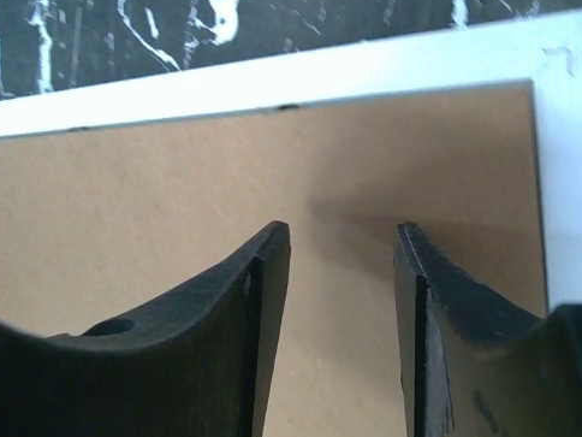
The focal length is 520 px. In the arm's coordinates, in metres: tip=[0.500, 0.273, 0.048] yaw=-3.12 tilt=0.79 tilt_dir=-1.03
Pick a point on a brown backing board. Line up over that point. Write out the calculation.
Brown backing board: at (36, 231)
Going straight down, the gripper lands at: (362, 218)
Gap right in the picture ~ -0.170 m
Gap up in the picture ~ -0.028 m
Picture right, in the arm's axes = (cos(yaw), sin(yaw)) = (cos(-3.12), sin(-3.12)) = (-1.000, -0.022)
Picture up, in the arm's axes = (-sin(yaw), cos(yaw)) = (0.022, -1.000)
Move = gap right * picture right + gap up * picture up = -0.170 * (-1.000, -0.022) + (-0.028) * (0.022, -1.000) = (0.169, 0.032) m
New position = tip + move = (0.500, 0.273) + (0.169, 0.032) = (0.669, 0.305) m
Length of the move = sqrt(0.169**2 + 0.032**2) = 0.172 m
Lined up before moving (within 0.02 m)? 0.172 >= 0.02, so no
